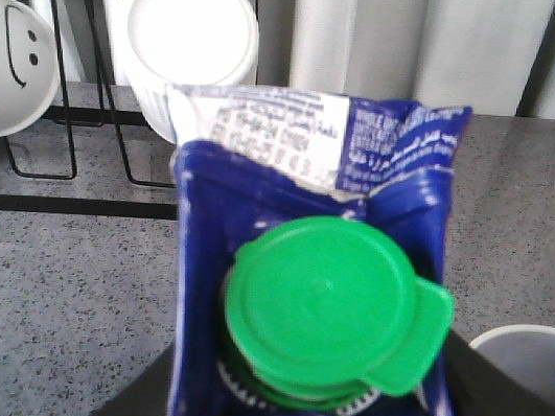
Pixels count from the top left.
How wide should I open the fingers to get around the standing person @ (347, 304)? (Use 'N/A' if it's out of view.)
N/A
Give a pixel on a green round cap, and its distance along the optical axis in centimetres. (Use 'N/A' if it's out of view.)
(324, 305), 7.7 cm
